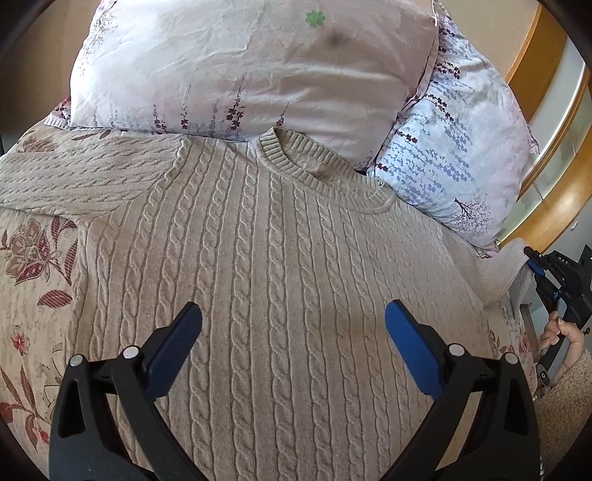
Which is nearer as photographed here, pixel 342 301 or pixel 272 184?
pixel 342 301

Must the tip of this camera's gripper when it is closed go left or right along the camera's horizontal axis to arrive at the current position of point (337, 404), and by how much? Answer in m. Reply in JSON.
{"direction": "right", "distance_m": 0.030}

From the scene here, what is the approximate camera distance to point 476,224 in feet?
1.109

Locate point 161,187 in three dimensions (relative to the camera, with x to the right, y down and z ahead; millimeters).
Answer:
(-128, -52, 188)

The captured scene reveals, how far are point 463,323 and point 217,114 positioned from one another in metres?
0.406

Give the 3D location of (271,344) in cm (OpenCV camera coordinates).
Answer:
(-1.6, 7.0, 14.4)

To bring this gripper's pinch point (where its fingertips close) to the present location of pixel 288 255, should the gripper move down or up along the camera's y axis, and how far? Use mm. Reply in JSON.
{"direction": "up", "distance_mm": 23}

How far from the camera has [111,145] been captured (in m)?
0.189

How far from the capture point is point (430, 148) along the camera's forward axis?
0.942 ft

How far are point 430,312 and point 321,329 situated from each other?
0.141 metres

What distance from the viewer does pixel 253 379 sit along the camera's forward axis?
124mm

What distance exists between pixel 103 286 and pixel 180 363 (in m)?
0.097

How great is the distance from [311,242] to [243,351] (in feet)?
0.392

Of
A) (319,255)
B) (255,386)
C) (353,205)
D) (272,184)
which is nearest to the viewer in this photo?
(255,386)

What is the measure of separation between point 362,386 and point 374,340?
0.044m

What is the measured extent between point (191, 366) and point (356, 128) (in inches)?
12.33

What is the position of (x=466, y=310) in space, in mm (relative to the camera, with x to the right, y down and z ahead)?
(240, 97, 241)

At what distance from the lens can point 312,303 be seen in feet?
0.569

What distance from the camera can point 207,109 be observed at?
21.7 centimetres

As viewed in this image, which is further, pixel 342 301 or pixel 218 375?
pixel 342 301

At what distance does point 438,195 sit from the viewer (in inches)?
12.45

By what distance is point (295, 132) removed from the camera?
0.266 m

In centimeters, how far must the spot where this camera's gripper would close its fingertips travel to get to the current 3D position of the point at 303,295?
4.7

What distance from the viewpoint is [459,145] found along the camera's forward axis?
0.913ft

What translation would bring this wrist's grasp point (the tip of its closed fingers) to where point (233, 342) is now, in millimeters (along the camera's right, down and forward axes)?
(-40, 31, 6)

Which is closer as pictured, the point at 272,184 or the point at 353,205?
the point at 272,184

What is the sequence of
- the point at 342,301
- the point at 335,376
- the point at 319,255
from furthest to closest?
the point at 319,255 > the point at 342,301 > the point at 335,376
